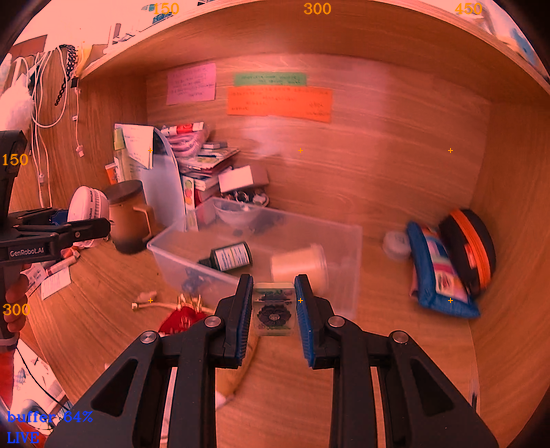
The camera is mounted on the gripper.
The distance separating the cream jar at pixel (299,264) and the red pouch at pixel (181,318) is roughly 6 inches.
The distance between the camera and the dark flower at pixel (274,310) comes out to 5 inches.
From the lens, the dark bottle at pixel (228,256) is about 11 inches away.
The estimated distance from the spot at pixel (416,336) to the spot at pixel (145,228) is 18 inches.
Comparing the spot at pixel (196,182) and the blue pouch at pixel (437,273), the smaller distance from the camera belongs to the blue pouch at pixel (437,273).
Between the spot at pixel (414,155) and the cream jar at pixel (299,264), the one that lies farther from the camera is the spot at pixel (414,155).
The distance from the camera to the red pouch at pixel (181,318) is 8 inches.
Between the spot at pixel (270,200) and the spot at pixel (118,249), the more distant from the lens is the spot at pixel (270,200).
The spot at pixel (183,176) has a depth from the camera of 14 inches.
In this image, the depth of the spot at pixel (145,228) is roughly 13 inches.
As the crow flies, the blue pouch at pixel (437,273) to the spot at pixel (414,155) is 8 inches.
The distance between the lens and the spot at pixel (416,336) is 8 inches.
